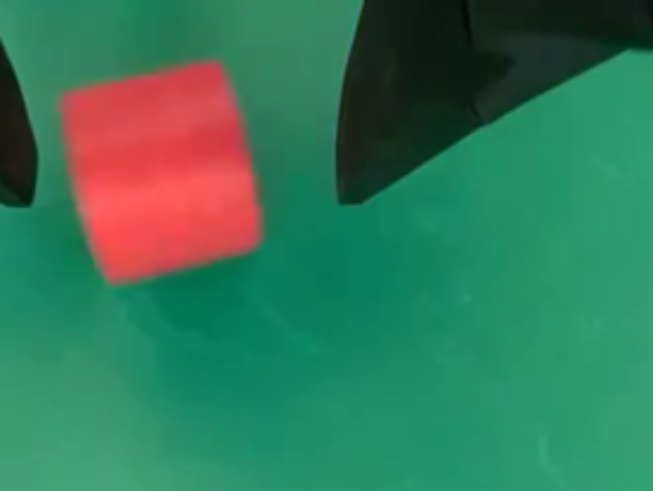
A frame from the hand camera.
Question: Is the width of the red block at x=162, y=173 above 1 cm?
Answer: yes

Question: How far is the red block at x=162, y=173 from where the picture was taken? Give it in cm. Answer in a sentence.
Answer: The camera is 9 cm from the red block at x=162, y=173.

